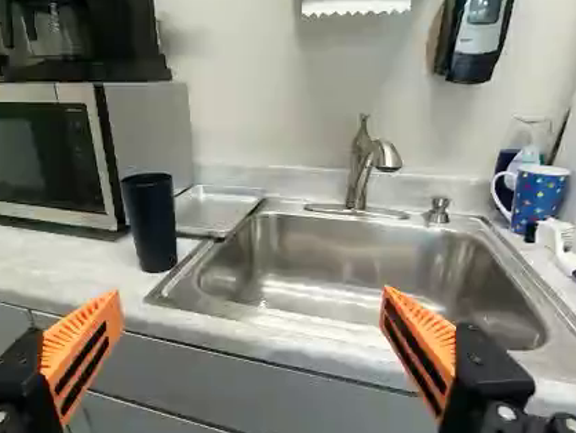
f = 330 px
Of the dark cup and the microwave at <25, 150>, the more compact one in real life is the dark cup.
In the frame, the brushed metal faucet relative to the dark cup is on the right.
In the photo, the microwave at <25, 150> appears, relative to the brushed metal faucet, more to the left.
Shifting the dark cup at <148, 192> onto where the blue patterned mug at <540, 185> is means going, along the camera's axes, 75.8 cm to the right, 2.7 cm up and 12.4 cm forward.
